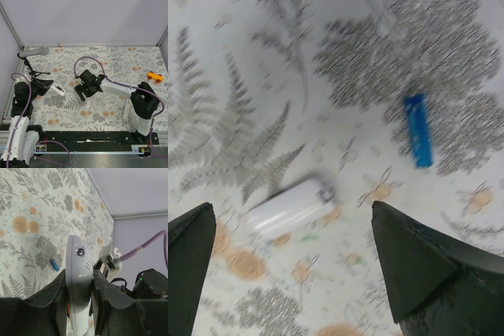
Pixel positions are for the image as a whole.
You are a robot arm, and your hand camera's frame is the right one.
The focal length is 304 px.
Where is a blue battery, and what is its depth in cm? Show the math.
Location: (418, 131)
Edge pixels: (413, 95), (424, 167)
Apparent size = sqrt((424 - 413)^2 + (167 - 95)^2) = 73 px
Actual size: about 4.2 cm
Distance = focal length * actual size / apparent size = 304 * 4.2 / 73 = 17.5 cm
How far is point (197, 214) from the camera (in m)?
0.124
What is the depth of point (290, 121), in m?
0.184
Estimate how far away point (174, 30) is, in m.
0.171
